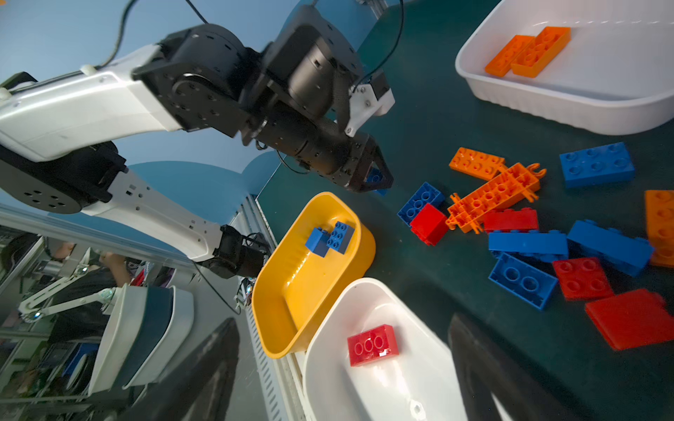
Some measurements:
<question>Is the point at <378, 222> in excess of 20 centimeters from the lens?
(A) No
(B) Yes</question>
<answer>(B) Yes</answer>
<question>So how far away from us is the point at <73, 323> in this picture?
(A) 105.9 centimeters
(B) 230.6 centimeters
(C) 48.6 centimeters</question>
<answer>(A) 105.9 centimeters</answer>
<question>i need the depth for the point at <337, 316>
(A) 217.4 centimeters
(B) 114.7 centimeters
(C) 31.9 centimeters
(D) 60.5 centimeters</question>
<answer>(C) 31.9 centimeters</answer>
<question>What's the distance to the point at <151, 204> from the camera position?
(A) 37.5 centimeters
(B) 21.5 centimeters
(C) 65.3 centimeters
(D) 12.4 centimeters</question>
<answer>(A) 37.5 centimeters</answer>
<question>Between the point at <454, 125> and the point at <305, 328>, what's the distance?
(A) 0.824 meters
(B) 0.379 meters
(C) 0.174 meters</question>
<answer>(B) 0.379 meters</answer>
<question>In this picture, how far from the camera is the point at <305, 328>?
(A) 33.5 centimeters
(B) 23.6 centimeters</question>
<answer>(A) 33.5 centimeters</answer>
